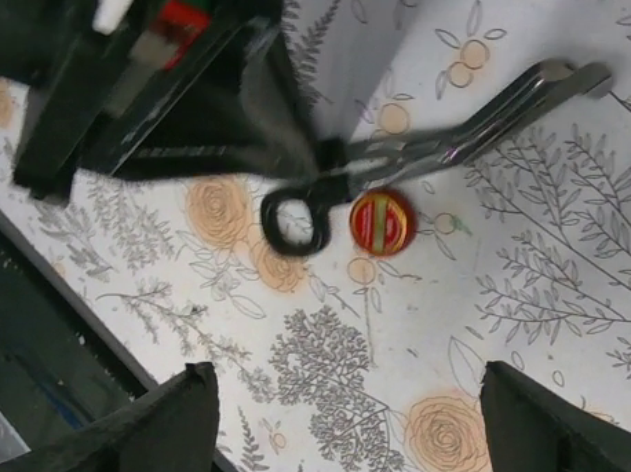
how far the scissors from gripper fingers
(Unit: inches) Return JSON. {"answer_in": 4.2}
